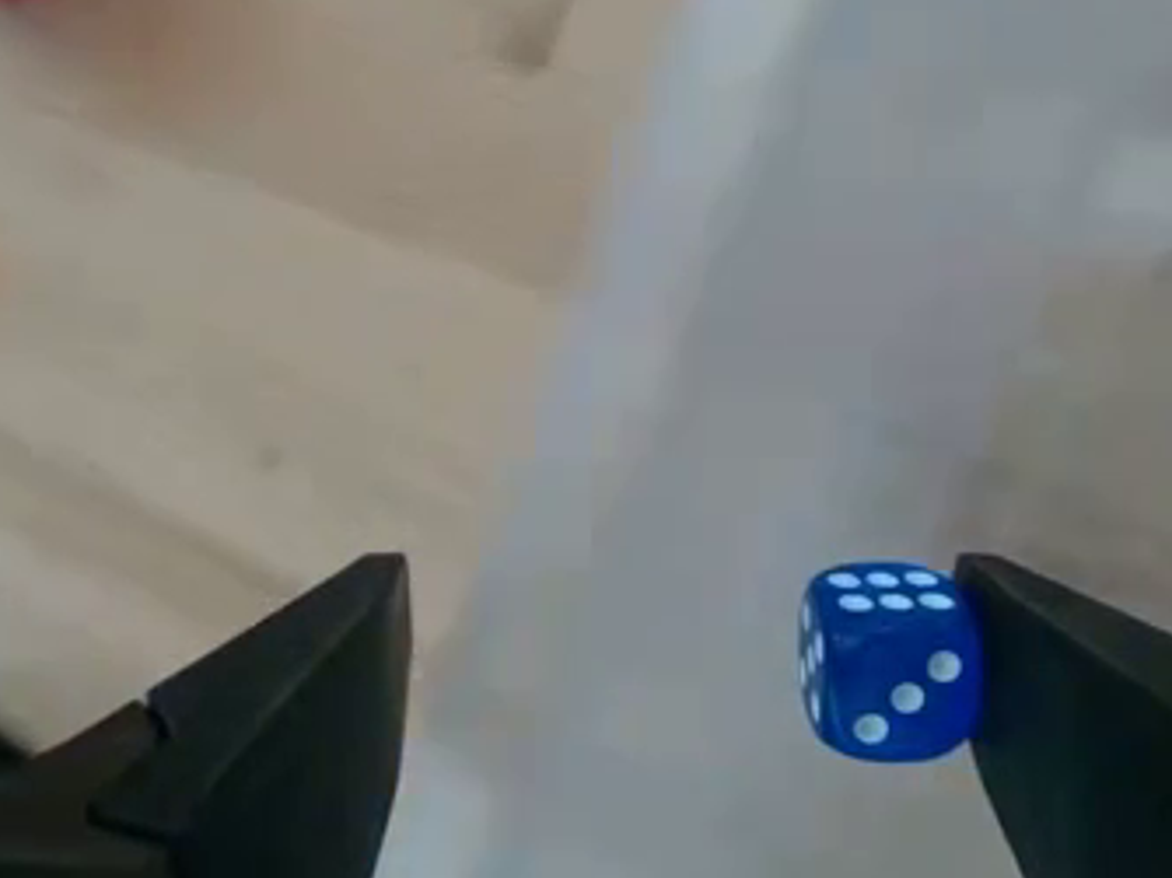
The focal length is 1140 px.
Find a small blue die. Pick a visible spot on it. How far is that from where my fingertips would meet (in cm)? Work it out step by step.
Where the fingertips would meet: pixel (697, 605), depth ≈ 10.9 cm
Small blue die: pixel (890, 655), depth ≈ 9.9 cm
Forward = object depth - fingertip depth = 9.9 - 10.9 = -1.0 cm
Right of the fingertips ≈ 1.6 cm
Down from the fingertips ≈ 0.3 cm
Straight-line distance = √(forward² + right² + down²) = √((-1.0)² + 1.6² + 0.3²) = 1.9 cm
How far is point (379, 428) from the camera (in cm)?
28.3
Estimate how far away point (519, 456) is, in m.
0.27
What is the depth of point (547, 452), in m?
0.26
